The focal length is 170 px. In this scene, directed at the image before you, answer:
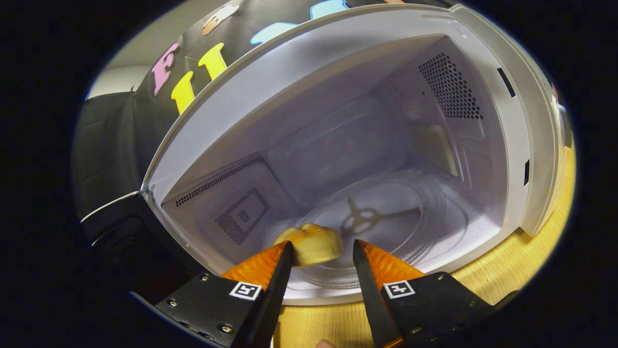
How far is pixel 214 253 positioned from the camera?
0.148 metres

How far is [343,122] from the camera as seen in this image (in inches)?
11.80

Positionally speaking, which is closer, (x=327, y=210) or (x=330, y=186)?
(x=327, y=210)

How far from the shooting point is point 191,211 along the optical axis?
15.1 cm

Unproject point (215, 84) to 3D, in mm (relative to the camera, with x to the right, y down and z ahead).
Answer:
(-51, -54, 71)

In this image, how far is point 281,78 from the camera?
0.214 ft

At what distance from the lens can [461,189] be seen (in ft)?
0.416

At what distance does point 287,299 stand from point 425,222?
0.181 meters

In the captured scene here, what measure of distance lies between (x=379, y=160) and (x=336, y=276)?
0.247m

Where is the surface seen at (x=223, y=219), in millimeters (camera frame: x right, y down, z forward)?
(-112, 67, 197)

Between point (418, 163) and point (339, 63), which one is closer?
point (339, 63)

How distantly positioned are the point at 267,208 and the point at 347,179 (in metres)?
0.169

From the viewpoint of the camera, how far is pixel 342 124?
0.301 m

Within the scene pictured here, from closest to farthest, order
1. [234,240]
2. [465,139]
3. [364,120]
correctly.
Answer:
[465,139] → [234,240] → [364,120]

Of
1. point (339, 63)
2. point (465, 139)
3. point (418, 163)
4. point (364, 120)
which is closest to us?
point (339, 63)

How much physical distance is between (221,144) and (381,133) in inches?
10.93

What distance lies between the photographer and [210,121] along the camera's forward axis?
79mm

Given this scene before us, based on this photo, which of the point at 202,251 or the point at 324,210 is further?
the point at 324,210

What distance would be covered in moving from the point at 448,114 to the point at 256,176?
318 millimetres

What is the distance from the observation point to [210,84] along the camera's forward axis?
0.225ft

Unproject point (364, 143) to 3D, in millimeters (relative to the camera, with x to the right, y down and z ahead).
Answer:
(102, -67, 306)

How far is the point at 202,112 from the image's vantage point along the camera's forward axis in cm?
7.8

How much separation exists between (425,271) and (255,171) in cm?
32.1
